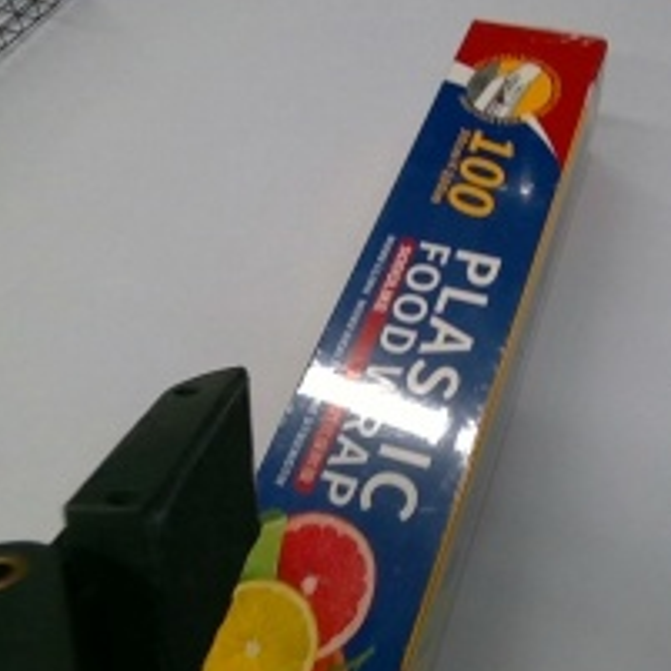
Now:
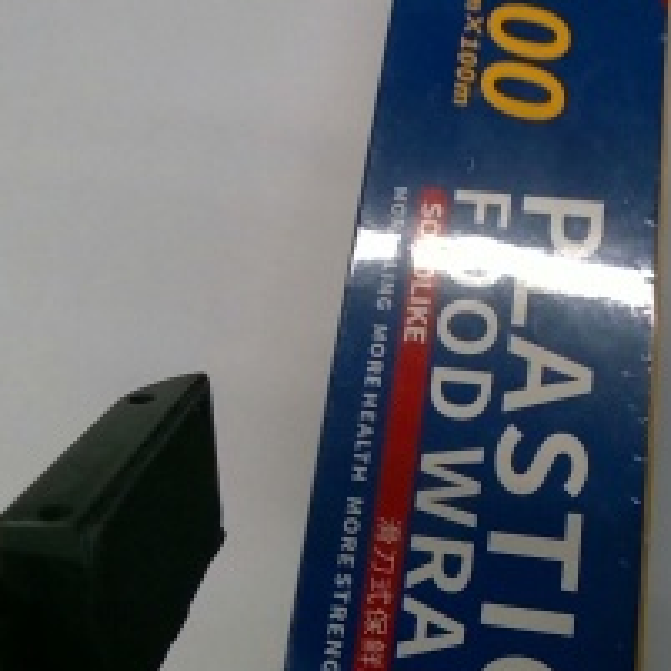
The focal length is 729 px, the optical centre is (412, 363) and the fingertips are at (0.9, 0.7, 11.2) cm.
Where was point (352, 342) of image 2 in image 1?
[344, 306]
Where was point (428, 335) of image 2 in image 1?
[387, 309]
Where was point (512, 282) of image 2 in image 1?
[440, 290]
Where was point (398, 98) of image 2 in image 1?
[402, 193]
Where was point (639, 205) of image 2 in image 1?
[521, 261]
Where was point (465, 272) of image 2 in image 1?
[416, 282]
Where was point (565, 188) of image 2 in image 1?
[482, 249]
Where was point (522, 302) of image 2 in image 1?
[443, 301]
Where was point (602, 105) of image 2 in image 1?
[513, 212]
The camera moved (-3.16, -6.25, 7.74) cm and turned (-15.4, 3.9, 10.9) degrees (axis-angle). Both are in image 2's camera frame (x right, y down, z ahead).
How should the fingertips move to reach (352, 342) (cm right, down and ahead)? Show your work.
Same point in image 1: (344, 306)
Lens distortion: small
Without the rotation = (344, 306) rotated by (15.4, -3.9, -10.9) degrees = (258, 119)
Disparity in y = 119 - 342 = -223 px
Pixels from centre = 119 - 363 = -244 px
Depth = (focal length * move down - pixels from centre * move ahead) / disparity = (729 * (-6.25) - (-244) * 7.74) / (-223) = (-4556.25 - (-1888.56)) / (-223) = -2667.69 / (-223) = 12.0 cm
Right of the camera = (x - centre x) * depth / focal length = (352 - 412) * 12.0 / 729 = -1.0 cm
Down from the camera = (y - centre y) * depth / focal length = (342 - 363) * 12.0 / 729 = -0.3 cm
Offset = (right, down, depth) - fingertips = (-1.0, -0.3, 12.0) - (0.9, 0.7, 11.2) = (-1.9, -1.0, 0.8) cm
Would the fingertips close on that exact spot? maybe
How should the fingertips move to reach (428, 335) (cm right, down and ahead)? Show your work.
Same point in image 1: (387, 309)
Lens distortion: small
Without the rotation = (387, 309) rotated by (15.4, -3.9, -10.9) degrees = (304, 114)
Disparity in y = 114 - 335 = -221 px
Pixels from centre = 114 - 363 = -249 px
Depth = (focal length * move down - pixels from centre * move ahead) / disparity = (729 * (-6.25) - (-249) * 7.74) / (-221) = (-4556.25 - (-1927.26)) / (-221) = -2628.99 / (-221) = 11.9 cm
Right of the camera = (x - centre x) * depth / focal length = (428 - 412) * 11.9 / 729 = 0.3 cm
Down from the camera = (y - centre y) * depth / focal length = (335 - 363) * 11.9 / 729 = -0.5 cm
Offset = (right, down, depth) - fingertips = (0.3, -0.5, 11.9) - (0.9, 0.7, 11.2) = (-0.6, -1.2, 0.7) cm
Would the fingertips close on that exact spot? maybe
